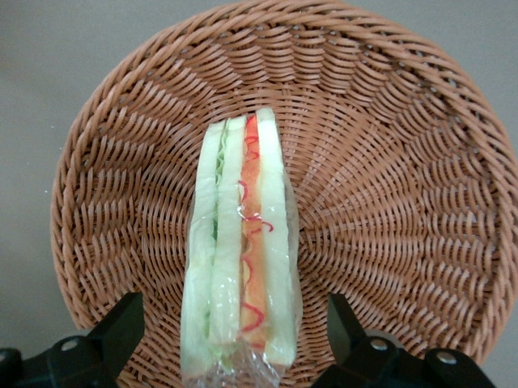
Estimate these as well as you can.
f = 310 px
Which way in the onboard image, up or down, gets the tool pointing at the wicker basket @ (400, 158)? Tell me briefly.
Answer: Up from the camera's view.
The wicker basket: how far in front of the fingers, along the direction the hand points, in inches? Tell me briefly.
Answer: Around 2.7 inches to go.
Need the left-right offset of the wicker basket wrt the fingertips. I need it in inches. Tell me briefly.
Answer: Approximately 4.4 inches right.
